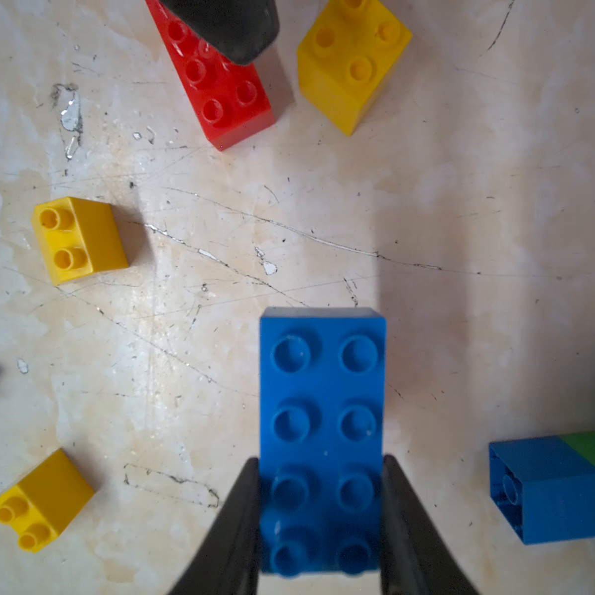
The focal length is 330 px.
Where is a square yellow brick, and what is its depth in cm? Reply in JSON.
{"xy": [350, 61], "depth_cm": 12.2}
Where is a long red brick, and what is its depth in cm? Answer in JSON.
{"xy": [221, 88], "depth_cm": 14.4}
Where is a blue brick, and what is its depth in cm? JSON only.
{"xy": [322, 391], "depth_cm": 8.2}
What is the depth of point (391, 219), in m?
0.171
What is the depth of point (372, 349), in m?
0.080
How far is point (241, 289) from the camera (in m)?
0.174
